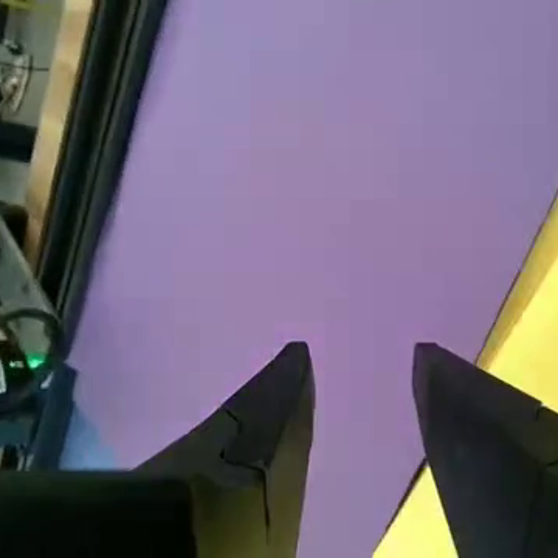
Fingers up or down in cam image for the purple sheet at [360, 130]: up
